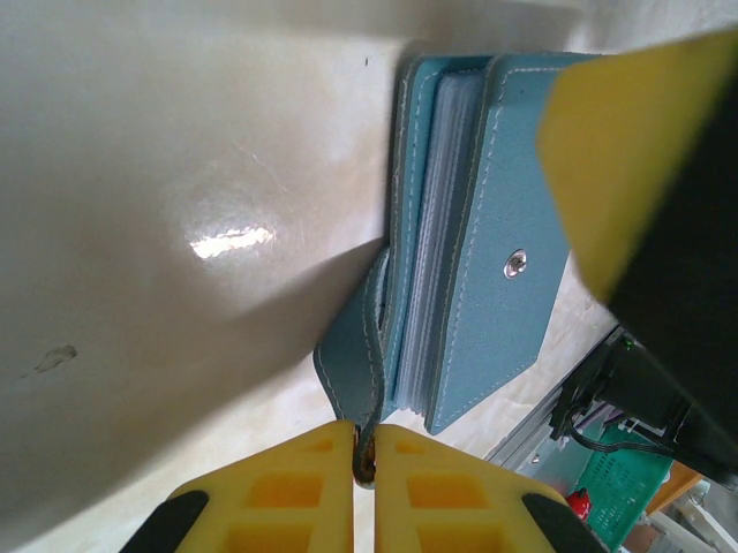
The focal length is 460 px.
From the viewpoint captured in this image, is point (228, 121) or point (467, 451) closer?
point (228, 121)

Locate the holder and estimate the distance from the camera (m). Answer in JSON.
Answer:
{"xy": [496, 242], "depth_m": 0.113}

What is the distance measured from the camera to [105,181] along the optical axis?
0.062 metres

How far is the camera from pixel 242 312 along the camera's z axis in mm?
89

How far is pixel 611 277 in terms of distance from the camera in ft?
0.212

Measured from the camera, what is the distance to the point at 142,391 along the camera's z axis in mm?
80

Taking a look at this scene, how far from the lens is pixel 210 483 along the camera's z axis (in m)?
0.068

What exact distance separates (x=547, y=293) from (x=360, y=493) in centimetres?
9.7

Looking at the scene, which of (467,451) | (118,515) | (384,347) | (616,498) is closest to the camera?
(118,515)

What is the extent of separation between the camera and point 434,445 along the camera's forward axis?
81mm

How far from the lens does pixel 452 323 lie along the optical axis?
113 mm

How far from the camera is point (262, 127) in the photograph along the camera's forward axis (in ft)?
0.247

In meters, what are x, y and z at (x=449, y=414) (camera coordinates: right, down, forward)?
(0.026, 0.039, 0.133)

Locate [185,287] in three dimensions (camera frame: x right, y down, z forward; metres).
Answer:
(-0.030, 0.001, 0.077)

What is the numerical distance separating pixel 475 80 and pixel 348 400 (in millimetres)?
72

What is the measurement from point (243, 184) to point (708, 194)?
6.6cm

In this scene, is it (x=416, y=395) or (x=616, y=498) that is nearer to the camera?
(x=416, y=395)

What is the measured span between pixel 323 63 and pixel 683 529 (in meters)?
1.278
